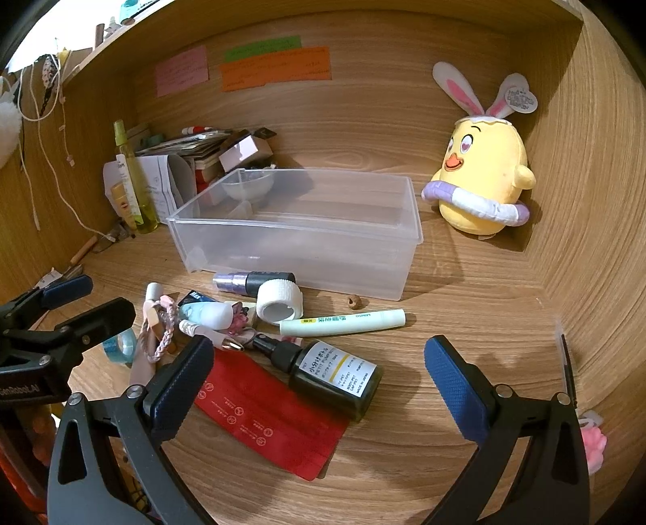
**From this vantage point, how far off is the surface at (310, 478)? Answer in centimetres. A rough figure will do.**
11 cm

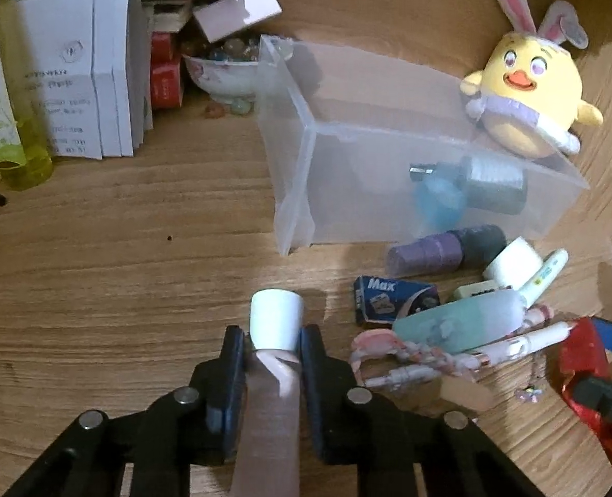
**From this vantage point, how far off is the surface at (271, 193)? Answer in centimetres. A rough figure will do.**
20 cm

